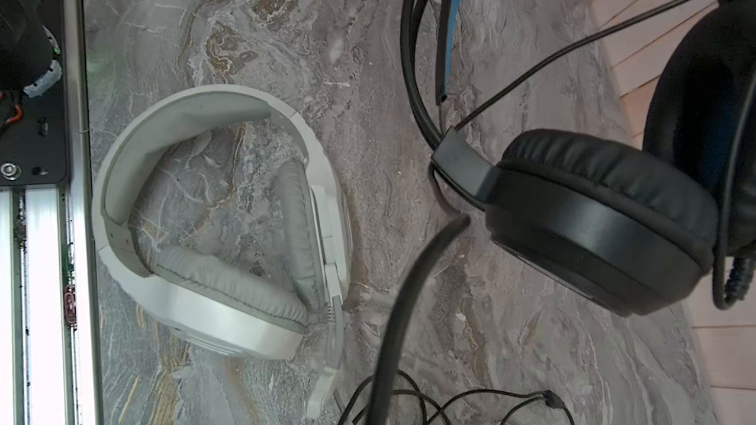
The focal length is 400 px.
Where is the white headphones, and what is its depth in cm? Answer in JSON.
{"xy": [224, 308], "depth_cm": 24.9}
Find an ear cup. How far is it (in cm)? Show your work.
Position in the image: (196, 271)
Endpoints: (159, 255), (307, 317)
Size in pixels = √((307 − 159)² + (317 − 255)²) = 160 px
Actual size ≈ 10.8 cm
Depth = focal length × actual size ÷ size in pixels = 400 × 10.8 ÷ 160 = 27.0 cm
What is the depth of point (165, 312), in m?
0.251
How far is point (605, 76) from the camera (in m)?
0.619
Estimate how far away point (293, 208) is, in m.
0.293
